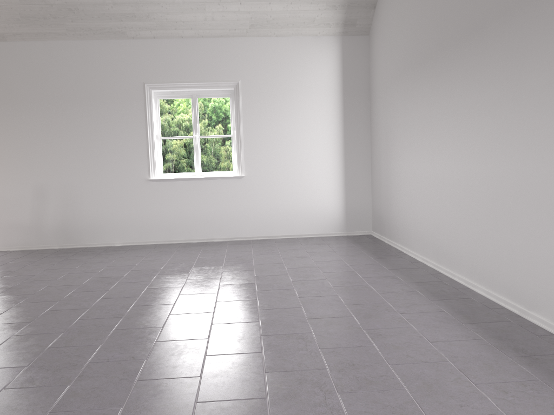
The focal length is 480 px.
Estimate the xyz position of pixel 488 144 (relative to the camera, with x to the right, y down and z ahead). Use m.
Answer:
(1.47, -0.44, 3.33)

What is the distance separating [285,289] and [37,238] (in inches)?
157

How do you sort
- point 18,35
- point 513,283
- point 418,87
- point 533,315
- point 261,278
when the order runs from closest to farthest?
1. point 533,315
2. point 513,283
3. point 261,278
4. point 418,87
5. point 18,35

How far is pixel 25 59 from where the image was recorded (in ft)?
19.8

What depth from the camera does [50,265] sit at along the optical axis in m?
5.12

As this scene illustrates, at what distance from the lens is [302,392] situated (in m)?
2.10

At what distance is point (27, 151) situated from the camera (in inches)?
241

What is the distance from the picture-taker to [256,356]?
2.50 meters

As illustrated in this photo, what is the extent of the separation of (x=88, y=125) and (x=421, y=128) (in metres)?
4.11

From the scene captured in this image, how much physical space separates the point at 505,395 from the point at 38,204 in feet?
19.2

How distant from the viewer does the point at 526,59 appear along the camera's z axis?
2855 millimetres

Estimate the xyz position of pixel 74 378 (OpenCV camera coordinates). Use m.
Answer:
(-0.98, 0.83, 2.32)

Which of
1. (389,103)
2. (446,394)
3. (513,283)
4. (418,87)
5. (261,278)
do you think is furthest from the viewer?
(389,103)

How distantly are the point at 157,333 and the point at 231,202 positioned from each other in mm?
3543

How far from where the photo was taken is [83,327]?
3.07 meters

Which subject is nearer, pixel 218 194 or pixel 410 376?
pixel 410 376

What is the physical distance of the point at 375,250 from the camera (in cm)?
532

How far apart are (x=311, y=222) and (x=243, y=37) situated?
2.57 meters

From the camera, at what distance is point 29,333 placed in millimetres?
2979

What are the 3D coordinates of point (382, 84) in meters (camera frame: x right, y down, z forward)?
(1.27, -1.48, 5.78)

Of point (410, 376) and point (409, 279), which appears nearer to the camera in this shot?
point (410, 376)

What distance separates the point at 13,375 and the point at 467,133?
334 cm

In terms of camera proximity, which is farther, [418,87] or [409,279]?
[418,87]
